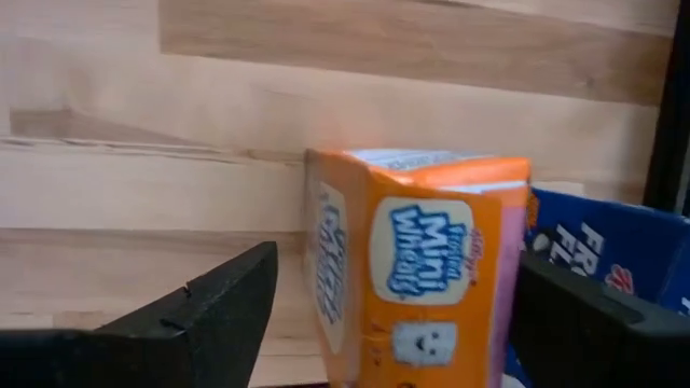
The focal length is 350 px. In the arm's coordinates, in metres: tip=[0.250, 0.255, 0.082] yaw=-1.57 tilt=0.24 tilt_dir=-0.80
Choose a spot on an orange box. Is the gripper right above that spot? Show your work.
Orange box: at (415, 210)
Spot straight below the gripper: (385, 255)
Gap right in the picture ~ -0.004 m
Gap up in the picture ~ 0.022 m
Picture right, in the arm's axes = (cos(yaw), sin(yaw)) = (cos(-1.57), sin(-1.57)) = (0.001, -1.000)
Picture up, in the arm's axes = (-sin(yaw), cos(yaw)) = (1.000, 0.001)
Move = gap right * picture right + gap up * picture up = -0.004 * (0.001, -1.000) + 0.022 * (1.000, 0.001) = (0.022, 0.004) m
Goal = tip + move = (0.250, 0.255) + (0.022, 0.004) = (0.272, 0.259) m
Length of the move = sqrt(0.022**2 + 0.004**2) = 0.022 m
Lined up (within 0.02 m)? 0.022 >= 0.02, so no
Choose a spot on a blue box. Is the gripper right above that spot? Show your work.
Blue box: at (619, 243)
Spot straight below the gripper: (385, 255)
Gap right in the picture ~ 0.072 m
Gap up in the picture ~ 0.003 m
Picture right, in the arm's axes = (cos(yaw), sin(yaw)) = (cos(-1.57), sin(-1.57)) = (0.001, -1.000)
Picture up, in the arm's axes = (-sin(yaw), cos(yaw)) = (1.000, 0.001)
Move = gap right * picture right + gap up * picture up = 0.072 * (0.001, -1.000) + 0.003 * (1.000, 0.001) = (0.003, -0.072) m
Goal = tip + move = (0.250, 0.255) + (0.003, -0.072) = (0.253, 0.183) m
Length of the move = sqrt(0.003**2 + (-0.072)**2) = 0.072 m
Lined up (within 0.02 m)? 0.072 >= 0.02, so no
